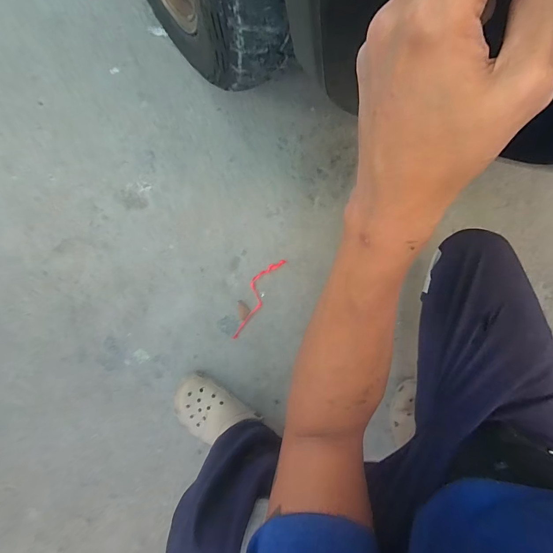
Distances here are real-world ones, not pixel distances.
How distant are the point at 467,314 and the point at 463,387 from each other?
0.379ft

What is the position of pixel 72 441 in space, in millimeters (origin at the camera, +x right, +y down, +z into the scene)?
(-444, 359, 713)

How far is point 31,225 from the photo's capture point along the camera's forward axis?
0.749m

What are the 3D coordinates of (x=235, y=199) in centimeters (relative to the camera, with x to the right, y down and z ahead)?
(-9.5, -17.6, 75.4)

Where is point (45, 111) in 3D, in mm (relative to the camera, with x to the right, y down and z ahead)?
(-519, -371, 734)

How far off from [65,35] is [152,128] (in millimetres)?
280

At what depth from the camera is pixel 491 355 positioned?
0.473 m

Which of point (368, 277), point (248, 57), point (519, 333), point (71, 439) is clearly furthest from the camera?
point (71, 439)

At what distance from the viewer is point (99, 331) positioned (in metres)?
0.729

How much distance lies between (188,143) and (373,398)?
690mm

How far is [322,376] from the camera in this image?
26.9 centimetres

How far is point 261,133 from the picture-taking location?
76.0cm

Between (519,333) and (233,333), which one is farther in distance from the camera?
(233,333)

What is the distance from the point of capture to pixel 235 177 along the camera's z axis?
75.7 cm

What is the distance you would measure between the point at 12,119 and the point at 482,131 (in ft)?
3.110

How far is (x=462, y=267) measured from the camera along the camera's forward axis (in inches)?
21.54

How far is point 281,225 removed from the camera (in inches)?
29.68

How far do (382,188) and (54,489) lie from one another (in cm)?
91.4

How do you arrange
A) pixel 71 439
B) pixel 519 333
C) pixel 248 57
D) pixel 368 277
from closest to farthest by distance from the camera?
pixel 368 277
pixel 248 57
pixel 519 333
pixel 71 439

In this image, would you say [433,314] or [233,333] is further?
[233,333]

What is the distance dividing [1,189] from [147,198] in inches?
12.89

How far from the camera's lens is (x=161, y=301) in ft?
2.424

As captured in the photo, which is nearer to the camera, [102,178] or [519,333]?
[519,333]
